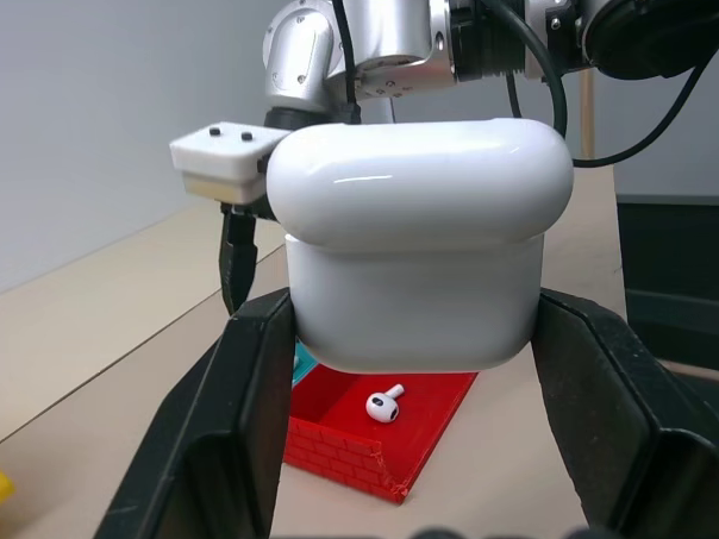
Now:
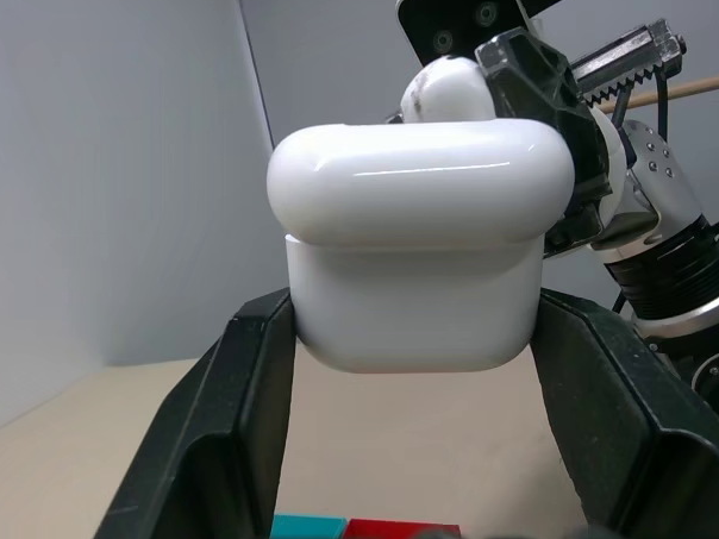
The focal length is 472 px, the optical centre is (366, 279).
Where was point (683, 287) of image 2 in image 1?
out of view
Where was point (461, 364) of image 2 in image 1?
on the gripper
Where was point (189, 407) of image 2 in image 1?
on the gripper
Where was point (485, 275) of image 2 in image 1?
moved
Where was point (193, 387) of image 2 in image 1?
on the gripper
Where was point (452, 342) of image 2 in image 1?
moved
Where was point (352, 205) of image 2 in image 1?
moved
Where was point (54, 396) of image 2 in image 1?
[170, 216]
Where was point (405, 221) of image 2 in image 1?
moved
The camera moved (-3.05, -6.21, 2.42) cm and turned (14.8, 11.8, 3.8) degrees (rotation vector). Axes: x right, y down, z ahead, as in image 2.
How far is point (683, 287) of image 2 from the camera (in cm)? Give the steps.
Same point in image 1: out of view, so can't triangulate
Estimated depth ≈ 24.8 cm
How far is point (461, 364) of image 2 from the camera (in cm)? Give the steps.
Same point in image 1: it moves with the camera, so can't triangulate
Estimated depth ≈ 9.2 cm
